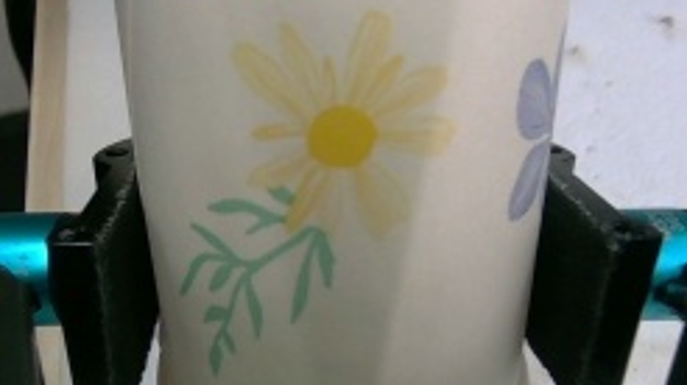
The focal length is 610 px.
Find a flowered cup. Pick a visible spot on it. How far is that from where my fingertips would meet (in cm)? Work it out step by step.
Where the fingertips would meet: pixel (326, 246), depth ≈ 11.2 cm
Flowered cup: pixel (342, 9), depth ≈ 6.7 cm
Ahead = object depth − fingertip depth = 6.7 − 11.2 = -4.5 cm
Right of the fingertips ≈ -0.2 cm
Down from the fingertips ≈ -2.9 cm
Distance = √(ahead² + right² + down²) = √((-4.5)² + (-0.2)² + (-2.9)²) = 5.4 cm
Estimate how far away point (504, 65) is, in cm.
7.2
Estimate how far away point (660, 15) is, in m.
0.267
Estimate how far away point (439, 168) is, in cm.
7.3
